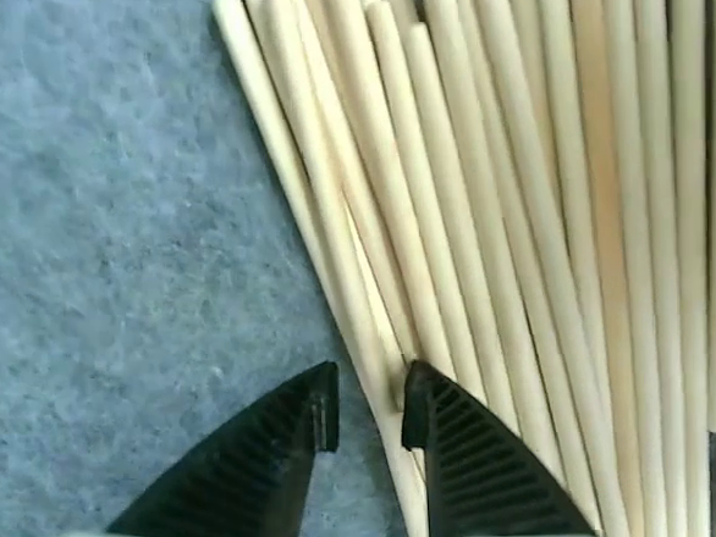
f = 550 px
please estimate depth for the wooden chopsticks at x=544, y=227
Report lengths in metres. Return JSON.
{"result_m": 0.114}
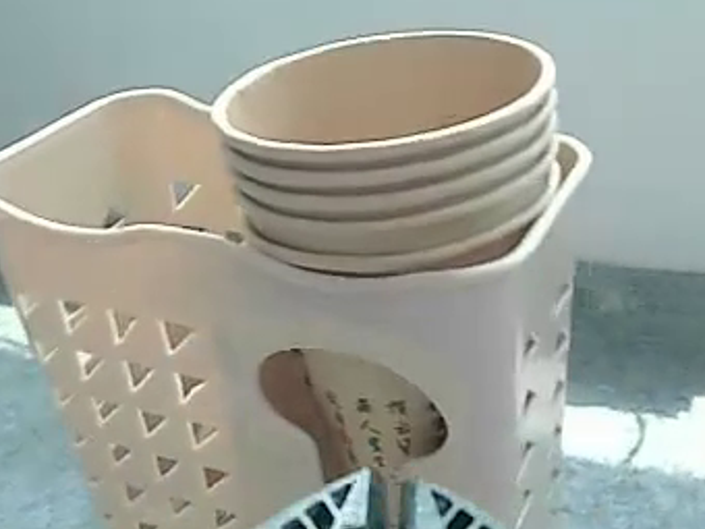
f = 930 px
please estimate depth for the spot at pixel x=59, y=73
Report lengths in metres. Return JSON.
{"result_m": 0.546}
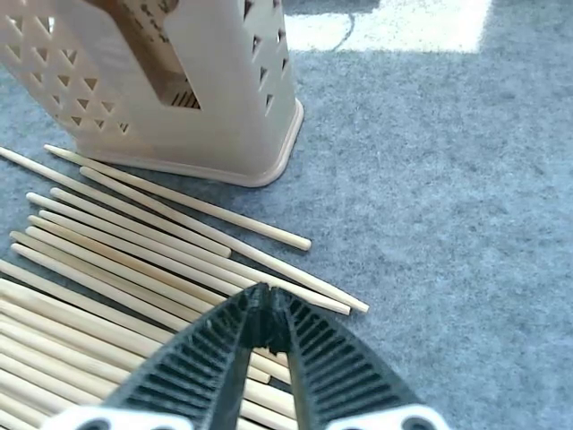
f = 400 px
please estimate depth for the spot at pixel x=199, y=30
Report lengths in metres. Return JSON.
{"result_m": 0.150}
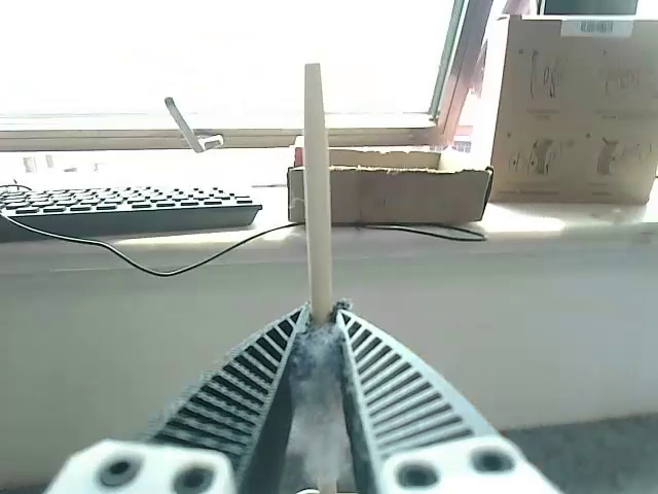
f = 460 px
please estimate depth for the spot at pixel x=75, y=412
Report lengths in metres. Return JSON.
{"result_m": 0.467}
